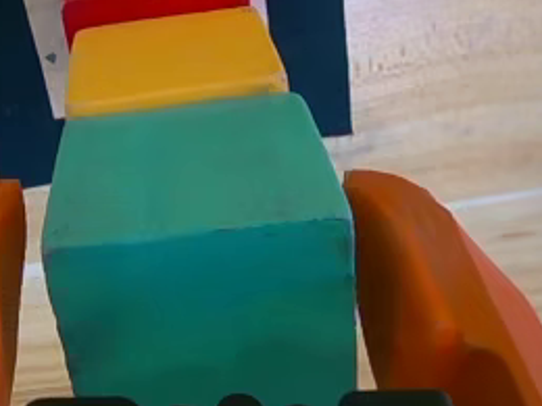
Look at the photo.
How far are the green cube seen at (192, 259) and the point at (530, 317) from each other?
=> Around 4.4 centimeters.
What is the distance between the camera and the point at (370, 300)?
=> Roughly 13.0 centimeters.
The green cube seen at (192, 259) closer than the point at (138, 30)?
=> Yes
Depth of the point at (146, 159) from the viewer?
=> 12.5 centimeters or so.
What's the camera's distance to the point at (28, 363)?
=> Roughly 26.7 centimeters from the viewpoint.
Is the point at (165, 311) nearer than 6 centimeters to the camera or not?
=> No
